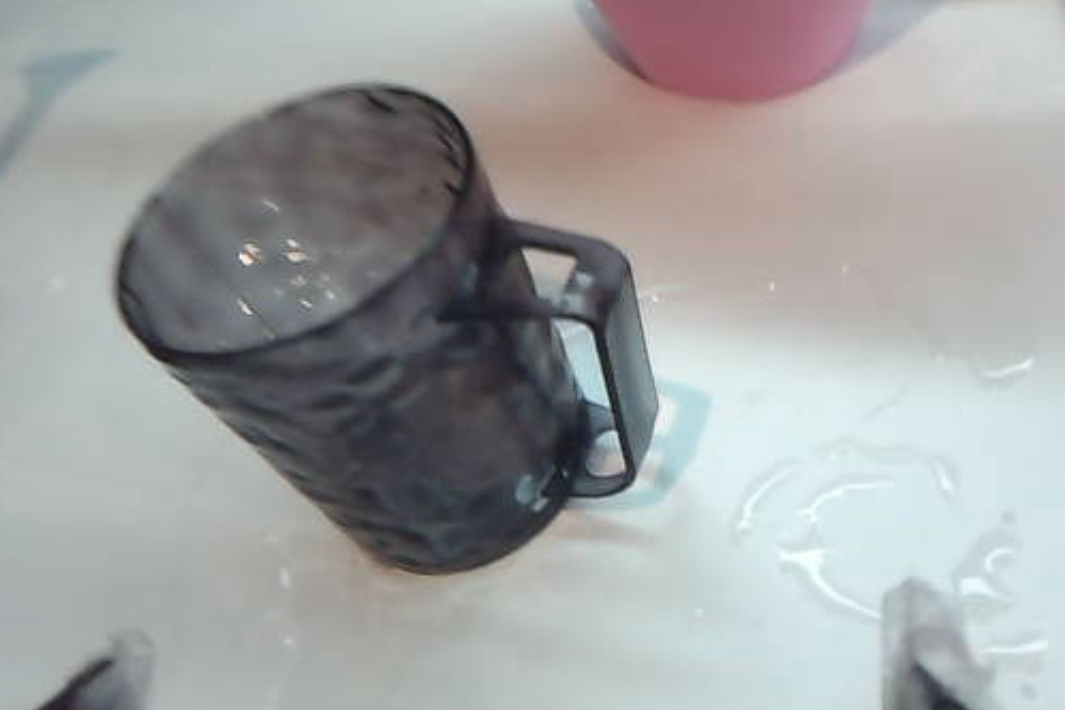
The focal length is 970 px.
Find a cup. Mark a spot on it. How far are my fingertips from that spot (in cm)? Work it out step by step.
Where the fingertips would meet: at (507, 677), depth ≈ 9.6 cm
Cup: at (351, 345), depth ≈ 17.8 cm
Ahead = object depth - fingertip depth = 17.8 - 9.6 = 8.2 cm
Right of the fingertips ≈ -3.6 cm
Down from the fingertips ≈ -2.9 cm
Distance = √(ahead² + right² + down²) = √(8.2² + (-3.6)² + (-2.9)²) = 9.4 cm
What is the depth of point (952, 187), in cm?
28.2
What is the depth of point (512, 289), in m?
0.201
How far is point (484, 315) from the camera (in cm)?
19.0
